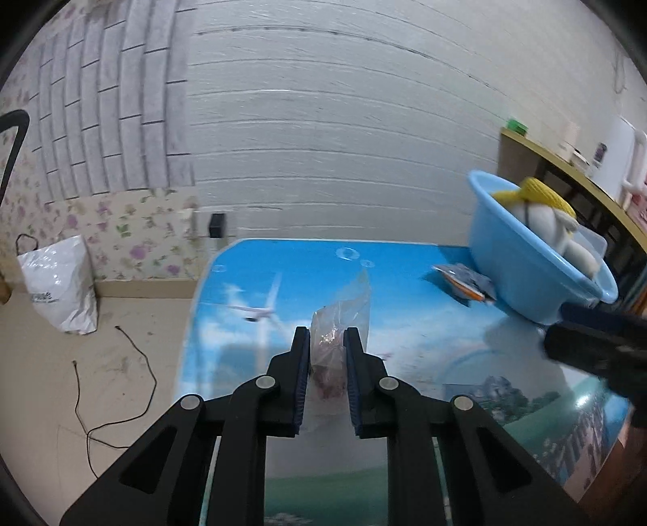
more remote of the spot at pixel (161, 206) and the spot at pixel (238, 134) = spot at pixel (161, 206)
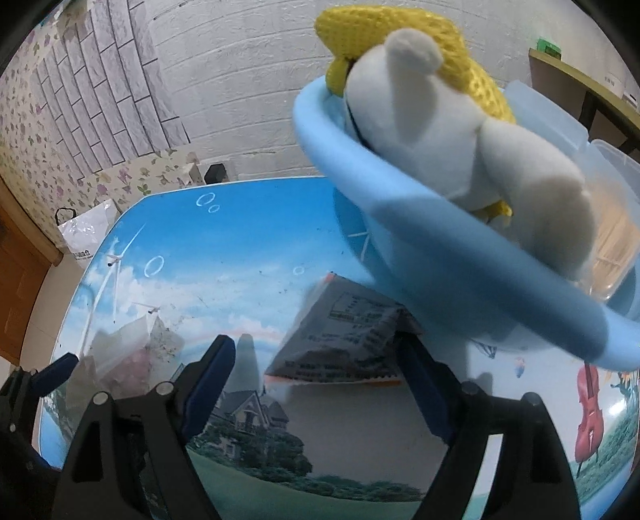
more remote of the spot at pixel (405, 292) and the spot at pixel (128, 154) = spot at pixel (128, 154)
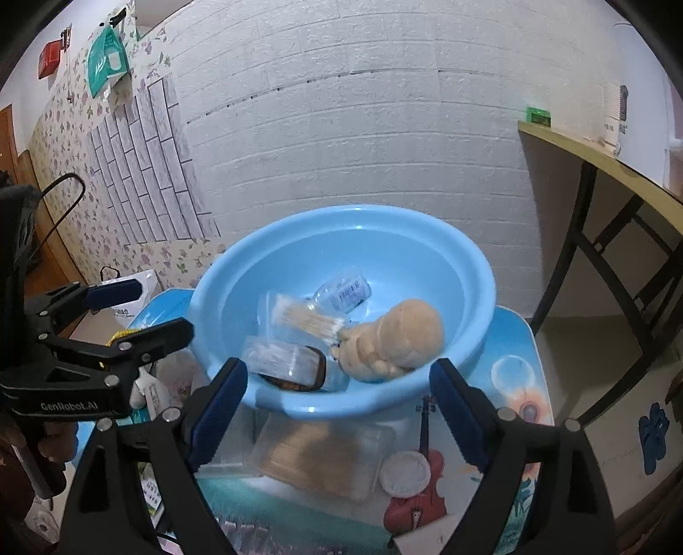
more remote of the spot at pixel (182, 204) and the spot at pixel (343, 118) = spot at pixel (182, 204)
